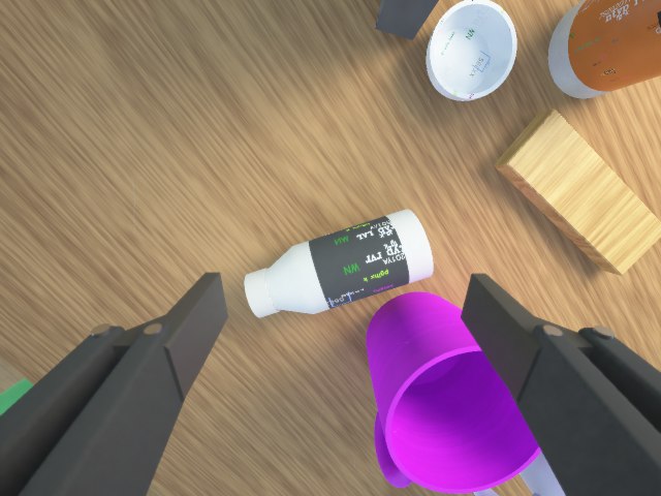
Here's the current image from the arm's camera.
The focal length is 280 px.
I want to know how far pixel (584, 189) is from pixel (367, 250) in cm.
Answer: about 16.0 cm
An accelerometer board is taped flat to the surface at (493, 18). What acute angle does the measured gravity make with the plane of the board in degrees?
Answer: about 8 deg
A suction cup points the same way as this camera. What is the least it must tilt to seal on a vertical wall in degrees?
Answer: about 77 deg
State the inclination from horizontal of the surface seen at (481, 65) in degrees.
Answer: about 0 deg
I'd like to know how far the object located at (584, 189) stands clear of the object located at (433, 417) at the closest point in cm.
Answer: about 9.3 cm
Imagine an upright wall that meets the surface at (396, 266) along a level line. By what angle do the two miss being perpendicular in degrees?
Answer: about 6 deg
